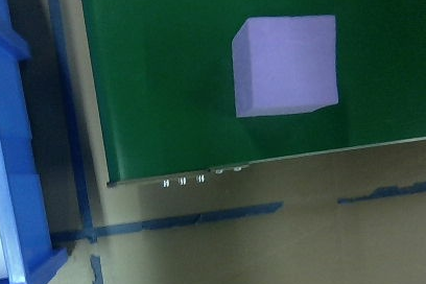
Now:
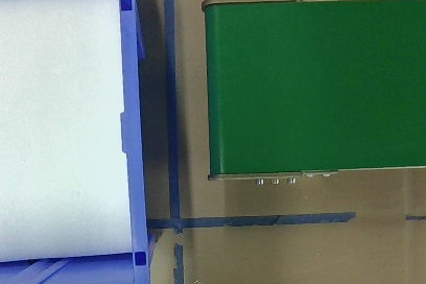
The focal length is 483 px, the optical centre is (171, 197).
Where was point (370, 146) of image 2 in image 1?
[279, 133]
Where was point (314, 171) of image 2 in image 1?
[223, 167]
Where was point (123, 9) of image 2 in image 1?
out of view
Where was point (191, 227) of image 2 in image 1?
[106, 235]
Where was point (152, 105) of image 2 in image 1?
[49, 107]
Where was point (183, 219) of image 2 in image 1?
[96, 228]
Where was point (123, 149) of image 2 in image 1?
out of view
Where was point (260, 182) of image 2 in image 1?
[165, 184]
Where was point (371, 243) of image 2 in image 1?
[301, 233]
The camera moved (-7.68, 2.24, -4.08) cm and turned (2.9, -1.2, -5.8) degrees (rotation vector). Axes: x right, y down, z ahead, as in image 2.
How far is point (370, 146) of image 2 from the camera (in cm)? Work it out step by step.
Match in image 1: (279, 133)
Lens distortion: small
Without the rotation = (279, 133) rotated by (-2.9, 1.2, 5.8) degrees = (294, 169)
Shift in x = 294 - 370 = -76 px
Pixels from centre = 294 - 171 = 123 px
Depth = (focal length * move right - pixels from centre * move ahead) / shift = (483 * (-7.68) - 123 * (-4.08)) / (-76) = (-3709.44 - (-501.84)) / (-76) = -3207.6 / (-76) = 42.2 cm
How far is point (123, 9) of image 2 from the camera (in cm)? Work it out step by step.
Match in image 1: out of view, so can't triangulate
Estimated depth: about 35.6 cm
